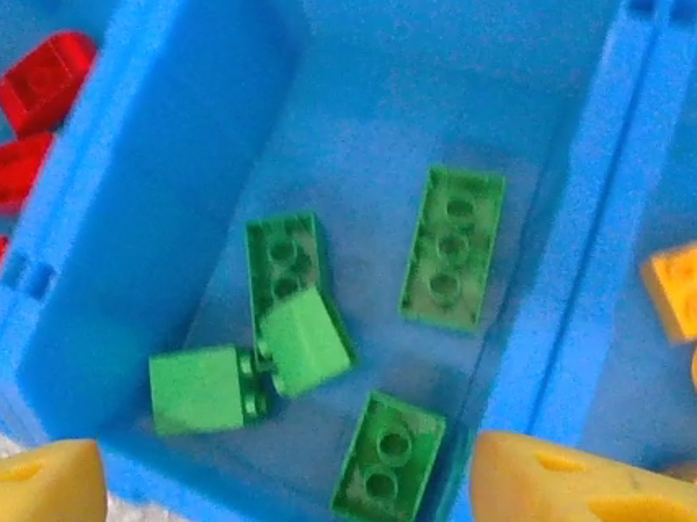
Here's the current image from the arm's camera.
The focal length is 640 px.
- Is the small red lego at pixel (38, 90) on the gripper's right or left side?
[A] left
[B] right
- [A]
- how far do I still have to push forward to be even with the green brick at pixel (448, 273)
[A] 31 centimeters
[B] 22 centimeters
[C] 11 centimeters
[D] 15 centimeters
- [D]
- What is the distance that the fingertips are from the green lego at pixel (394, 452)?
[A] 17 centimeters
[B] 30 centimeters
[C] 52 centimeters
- [A]
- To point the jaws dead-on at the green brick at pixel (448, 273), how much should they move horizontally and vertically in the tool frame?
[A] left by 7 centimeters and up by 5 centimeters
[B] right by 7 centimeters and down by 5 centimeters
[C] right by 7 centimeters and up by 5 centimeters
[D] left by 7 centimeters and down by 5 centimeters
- [B]
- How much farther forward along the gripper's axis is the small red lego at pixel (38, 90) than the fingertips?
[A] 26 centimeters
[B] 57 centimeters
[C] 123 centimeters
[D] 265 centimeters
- [A]
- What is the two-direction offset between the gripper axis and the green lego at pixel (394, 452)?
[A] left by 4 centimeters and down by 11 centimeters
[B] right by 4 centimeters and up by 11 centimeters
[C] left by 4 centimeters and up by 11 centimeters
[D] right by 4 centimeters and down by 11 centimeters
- [D]
